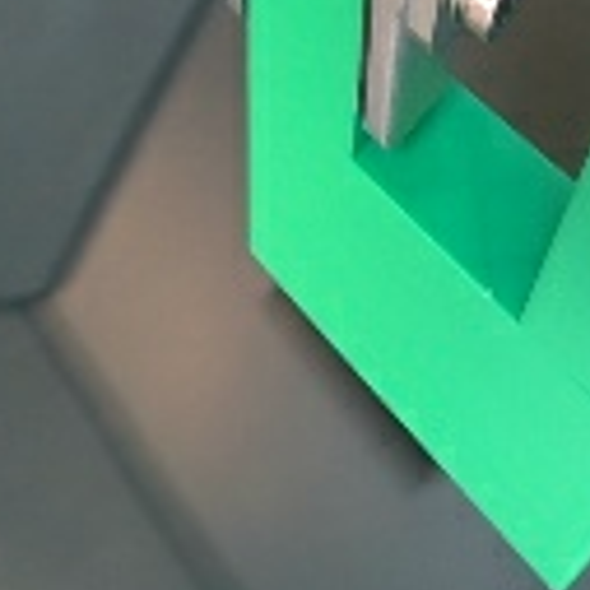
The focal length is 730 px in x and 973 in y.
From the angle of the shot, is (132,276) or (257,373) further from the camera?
(132,276)

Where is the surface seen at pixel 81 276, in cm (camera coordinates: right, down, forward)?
(-15.6, -1.1, 53.2)

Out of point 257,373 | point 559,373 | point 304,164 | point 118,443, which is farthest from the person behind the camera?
point 118,443

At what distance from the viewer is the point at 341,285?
172mm

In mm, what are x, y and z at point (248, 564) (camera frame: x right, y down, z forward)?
(-30, 130, 486)

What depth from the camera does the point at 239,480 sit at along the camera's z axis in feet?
1.593

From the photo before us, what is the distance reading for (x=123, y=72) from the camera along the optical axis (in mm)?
481

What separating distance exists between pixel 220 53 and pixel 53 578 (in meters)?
0.275

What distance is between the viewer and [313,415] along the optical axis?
1.515 feet

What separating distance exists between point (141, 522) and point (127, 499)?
15 millimetres

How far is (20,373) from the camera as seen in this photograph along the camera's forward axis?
1.707 feet

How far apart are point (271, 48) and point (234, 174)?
1.094ft

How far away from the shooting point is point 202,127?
0.484 meters

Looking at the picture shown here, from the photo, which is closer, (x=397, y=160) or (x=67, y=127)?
(x=397, y=160)

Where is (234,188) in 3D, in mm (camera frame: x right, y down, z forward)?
(-40, -53, 477)

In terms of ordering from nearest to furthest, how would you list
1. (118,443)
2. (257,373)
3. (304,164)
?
(304,164) < (257,373) < (118,443)

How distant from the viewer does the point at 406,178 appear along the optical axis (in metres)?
0.144

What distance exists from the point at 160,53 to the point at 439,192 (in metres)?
0.374

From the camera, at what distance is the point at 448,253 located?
0.138 meters

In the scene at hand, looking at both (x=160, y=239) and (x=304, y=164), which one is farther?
(x=160, y=239)

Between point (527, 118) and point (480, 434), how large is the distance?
0.898 feet

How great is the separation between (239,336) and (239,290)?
0.023 meters

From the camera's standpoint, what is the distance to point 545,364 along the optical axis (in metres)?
0.132
